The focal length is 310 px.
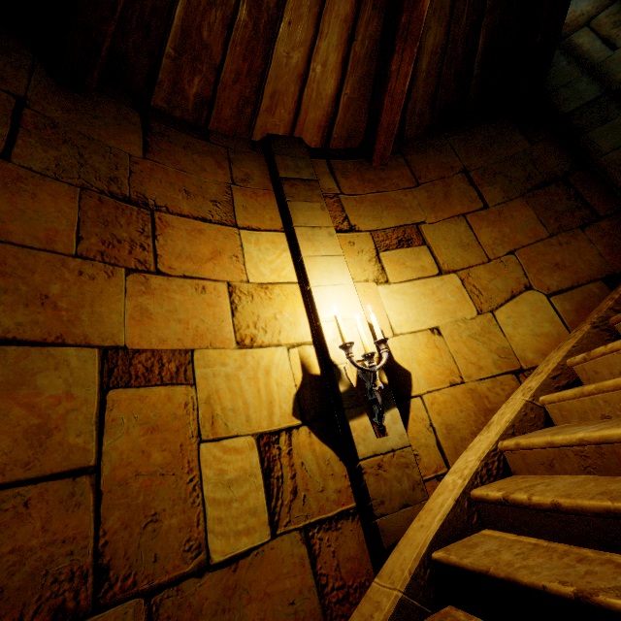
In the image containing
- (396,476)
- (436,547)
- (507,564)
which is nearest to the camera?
(507,564)

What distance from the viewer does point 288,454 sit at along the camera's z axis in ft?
7.34

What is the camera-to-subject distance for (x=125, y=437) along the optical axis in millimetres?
1759

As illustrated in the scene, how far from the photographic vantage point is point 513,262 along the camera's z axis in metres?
3.44

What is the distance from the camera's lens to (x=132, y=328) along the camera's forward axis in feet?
6.78

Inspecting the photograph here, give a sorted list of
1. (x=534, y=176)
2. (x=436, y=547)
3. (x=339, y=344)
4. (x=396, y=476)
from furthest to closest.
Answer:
(x=534, y=176) > (x=339, y=344) > (x=396, y=476) > (x=436, y=547)

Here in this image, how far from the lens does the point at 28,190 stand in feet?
6.61

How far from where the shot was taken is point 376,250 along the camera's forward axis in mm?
3529

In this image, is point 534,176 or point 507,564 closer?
point 507,564

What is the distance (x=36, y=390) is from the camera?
1588 mm

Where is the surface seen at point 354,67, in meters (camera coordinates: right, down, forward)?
(0.48, -2.66, 3.40)

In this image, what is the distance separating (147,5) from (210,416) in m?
3.36

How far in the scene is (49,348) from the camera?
171cm

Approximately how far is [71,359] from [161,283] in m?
0.80

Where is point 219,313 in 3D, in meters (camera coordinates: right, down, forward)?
(-0.74, 0.03, 2.52)

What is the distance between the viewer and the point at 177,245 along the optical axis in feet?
8.54

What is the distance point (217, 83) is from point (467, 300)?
3.47 meters

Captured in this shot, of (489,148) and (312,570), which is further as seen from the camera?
(489,148)

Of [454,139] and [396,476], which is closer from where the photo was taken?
[396,476]

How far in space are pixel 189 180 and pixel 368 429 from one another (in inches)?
111

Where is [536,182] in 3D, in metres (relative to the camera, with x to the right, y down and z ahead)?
(2.70, -1.52, 3.71)

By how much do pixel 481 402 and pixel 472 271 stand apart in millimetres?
1437

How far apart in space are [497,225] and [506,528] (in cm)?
308
